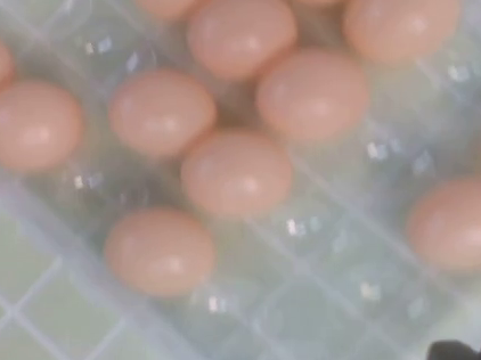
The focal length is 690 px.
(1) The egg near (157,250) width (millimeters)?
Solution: It's about 53 millimeters across.
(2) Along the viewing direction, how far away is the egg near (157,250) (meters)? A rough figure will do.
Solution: Around 0.32 meters.
